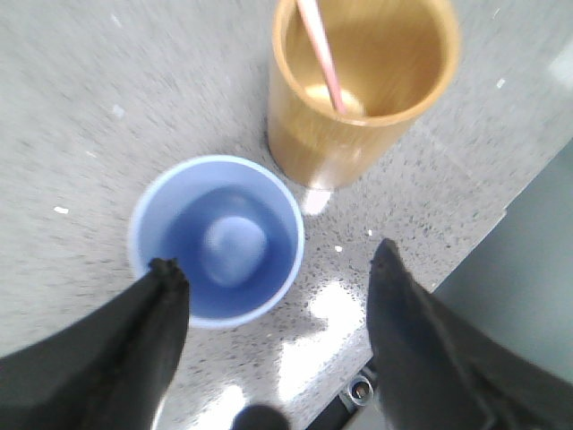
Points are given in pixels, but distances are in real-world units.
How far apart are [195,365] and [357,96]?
212 millimetres

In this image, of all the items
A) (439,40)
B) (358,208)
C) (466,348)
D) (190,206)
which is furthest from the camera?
(358,208)

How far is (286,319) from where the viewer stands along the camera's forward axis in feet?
0.975

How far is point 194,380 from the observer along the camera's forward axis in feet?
0.939

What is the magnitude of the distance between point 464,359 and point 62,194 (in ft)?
0.969

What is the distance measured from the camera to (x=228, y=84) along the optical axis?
0.326 metres

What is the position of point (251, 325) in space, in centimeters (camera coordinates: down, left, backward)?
(8.7, 2.4, -29.5)

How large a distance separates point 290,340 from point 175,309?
0.206m

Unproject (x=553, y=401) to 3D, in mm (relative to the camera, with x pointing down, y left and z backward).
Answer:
(30, -38, -63)

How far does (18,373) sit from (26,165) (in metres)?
0.282

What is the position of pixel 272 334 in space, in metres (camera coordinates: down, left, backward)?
(0.093, 0.010, -0.295)

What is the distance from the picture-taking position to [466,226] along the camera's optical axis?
0.315 metres

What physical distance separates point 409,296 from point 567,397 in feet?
0.115

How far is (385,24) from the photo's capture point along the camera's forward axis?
23.2 cm

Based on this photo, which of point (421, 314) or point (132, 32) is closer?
point (421, 314)

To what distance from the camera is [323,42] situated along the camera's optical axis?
208 mm

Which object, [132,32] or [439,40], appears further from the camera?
[132,32]

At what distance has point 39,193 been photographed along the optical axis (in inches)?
11.93

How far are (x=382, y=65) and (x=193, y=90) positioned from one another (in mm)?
140

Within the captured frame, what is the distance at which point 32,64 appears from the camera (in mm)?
321

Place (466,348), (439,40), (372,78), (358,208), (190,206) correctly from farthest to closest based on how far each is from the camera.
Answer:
(358,208), (372,78), (190,206), (439,40), (466,348)

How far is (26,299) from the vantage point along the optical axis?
11.39 inches

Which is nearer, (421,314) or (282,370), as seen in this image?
(421,314)
